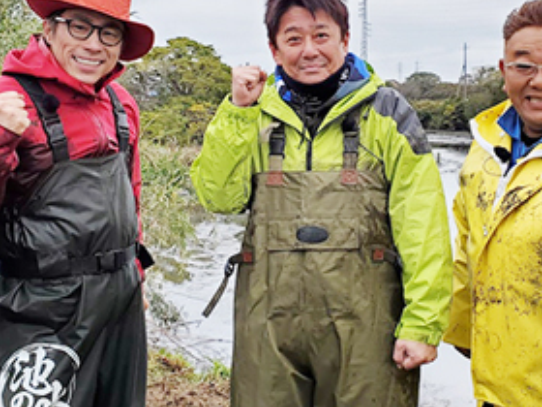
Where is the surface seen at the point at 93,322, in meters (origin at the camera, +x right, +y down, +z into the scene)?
(-0.63, 0.42, 2.94)

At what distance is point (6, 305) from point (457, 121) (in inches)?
87.5

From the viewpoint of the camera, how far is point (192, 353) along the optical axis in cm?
664

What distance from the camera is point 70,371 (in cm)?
294

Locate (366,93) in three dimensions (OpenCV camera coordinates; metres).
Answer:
(0.36, -0.41, 2.92)

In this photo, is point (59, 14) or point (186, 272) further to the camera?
point (186, 272)

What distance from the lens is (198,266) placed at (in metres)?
7.17

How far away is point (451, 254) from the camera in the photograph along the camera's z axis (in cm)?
293

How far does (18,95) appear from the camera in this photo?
2699 mm

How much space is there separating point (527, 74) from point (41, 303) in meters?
1.87

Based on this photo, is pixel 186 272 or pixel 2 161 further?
pixel 186 272

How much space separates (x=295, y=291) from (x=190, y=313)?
4014 millimetres

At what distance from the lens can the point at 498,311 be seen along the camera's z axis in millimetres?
2675

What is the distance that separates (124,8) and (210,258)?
14.8 ft

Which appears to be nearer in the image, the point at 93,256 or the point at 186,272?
the point at 93,256

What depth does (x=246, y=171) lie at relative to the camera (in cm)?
306

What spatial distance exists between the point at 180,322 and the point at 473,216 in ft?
14.1

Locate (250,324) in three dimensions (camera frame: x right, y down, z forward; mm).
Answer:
(-70, 451, 3039)

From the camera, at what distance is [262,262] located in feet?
9.89

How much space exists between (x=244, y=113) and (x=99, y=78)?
549 mm

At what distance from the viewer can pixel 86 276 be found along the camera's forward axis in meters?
2.92
